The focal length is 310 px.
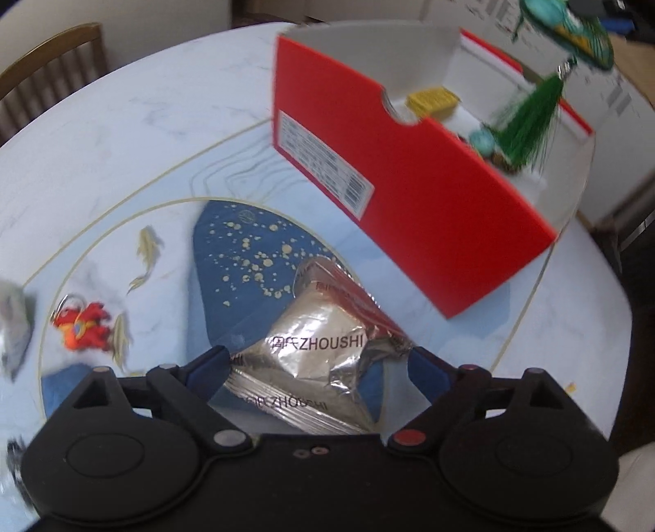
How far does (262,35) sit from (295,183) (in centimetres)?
35.3

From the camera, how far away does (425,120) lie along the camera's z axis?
130 mm

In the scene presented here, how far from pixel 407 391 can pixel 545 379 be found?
113mm

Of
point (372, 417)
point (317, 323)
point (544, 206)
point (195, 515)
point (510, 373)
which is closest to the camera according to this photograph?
point (195, 515)

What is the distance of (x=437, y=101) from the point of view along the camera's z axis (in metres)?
0.280

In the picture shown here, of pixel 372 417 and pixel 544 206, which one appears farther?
pixel 544 206

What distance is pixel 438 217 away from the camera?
162 mm

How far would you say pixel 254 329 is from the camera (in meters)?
0.184

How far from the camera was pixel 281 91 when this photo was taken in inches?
7.66

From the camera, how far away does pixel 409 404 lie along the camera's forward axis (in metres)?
0.176

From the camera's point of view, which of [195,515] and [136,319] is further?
[136,319]

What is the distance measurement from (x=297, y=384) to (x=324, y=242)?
116mm

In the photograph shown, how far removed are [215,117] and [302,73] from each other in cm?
13.8

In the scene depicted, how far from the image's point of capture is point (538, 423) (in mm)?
54

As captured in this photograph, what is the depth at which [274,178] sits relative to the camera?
0.237 meters

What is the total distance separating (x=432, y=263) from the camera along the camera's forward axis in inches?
7.35

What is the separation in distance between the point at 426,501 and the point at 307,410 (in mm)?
93

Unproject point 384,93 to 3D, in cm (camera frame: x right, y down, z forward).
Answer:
(3.3, -10.0, 14.0)

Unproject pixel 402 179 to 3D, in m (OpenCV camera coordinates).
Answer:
(0.047, -0.058, 0.167)

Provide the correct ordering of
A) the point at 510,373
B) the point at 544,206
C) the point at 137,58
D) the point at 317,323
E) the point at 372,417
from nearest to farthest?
the point at 317,323 → the point at 372,417 → the point at 510,373 → the point at 544,206 → the point at 137,58

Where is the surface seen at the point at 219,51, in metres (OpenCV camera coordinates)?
(-0.149, -0.331, 0.335)

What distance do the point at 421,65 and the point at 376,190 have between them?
235mm

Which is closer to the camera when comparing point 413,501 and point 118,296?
point 413,501
